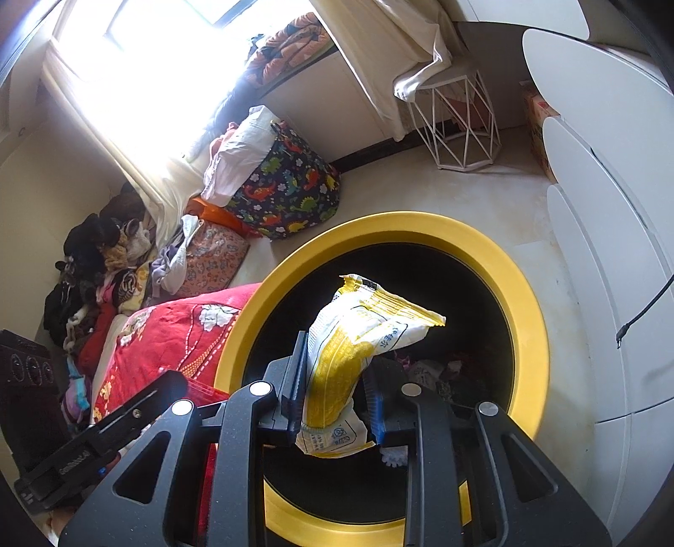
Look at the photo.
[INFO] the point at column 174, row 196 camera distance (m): 1.461
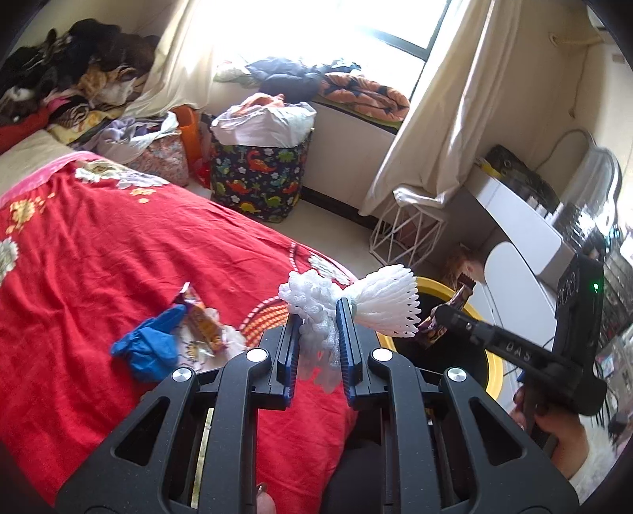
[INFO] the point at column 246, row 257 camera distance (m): 0.321
